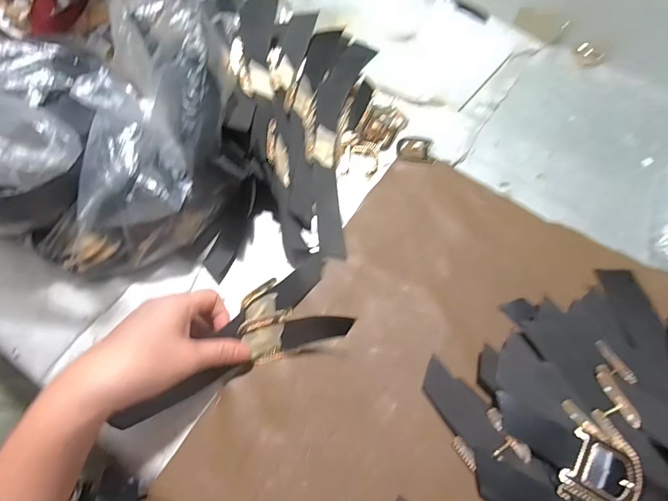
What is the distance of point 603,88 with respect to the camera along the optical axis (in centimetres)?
56.1

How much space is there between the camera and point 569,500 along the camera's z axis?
0.28 meters

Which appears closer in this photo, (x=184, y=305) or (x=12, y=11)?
(x=184, y=305)

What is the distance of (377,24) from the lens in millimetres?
543

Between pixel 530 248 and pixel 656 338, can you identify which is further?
pixel 530 248

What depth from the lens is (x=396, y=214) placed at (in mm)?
429

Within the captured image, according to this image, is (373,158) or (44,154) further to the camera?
(373,158)

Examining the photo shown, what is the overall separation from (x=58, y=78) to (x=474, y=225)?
441 mm

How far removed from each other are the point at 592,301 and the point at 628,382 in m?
0.08

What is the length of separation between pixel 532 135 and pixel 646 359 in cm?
30.7

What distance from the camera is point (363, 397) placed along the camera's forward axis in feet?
1.09

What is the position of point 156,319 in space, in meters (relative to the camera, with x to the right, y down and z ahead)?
(-0.136, 0.053, 0.272)

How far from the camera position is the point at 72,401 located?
221 millimetres

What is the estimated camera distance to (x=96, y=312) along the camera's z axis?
0.36 m

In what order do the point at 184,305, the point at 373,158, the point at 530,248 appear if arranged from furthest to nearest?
the point at 373,158
the point at 530,248
the point at 184,305

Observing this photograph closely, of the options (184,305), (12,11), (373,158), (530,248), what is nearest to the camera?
(184,305)

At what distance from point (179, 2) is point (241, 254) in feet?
0.81

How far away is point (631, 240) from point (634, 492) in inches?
11.29

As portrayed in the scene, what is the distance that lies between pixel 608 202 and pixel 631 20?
0.28m

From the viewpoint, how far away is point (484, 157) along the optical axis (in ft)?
1.59

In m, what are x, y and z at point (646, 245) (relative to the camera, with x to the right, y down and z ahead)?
(0.368, -0.006, 0.434)

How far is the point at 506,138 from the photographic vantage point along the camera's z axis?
50.1 centimetres

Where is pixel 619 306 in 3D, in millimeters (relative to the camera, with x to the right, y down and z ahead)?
(289, 57, 371)
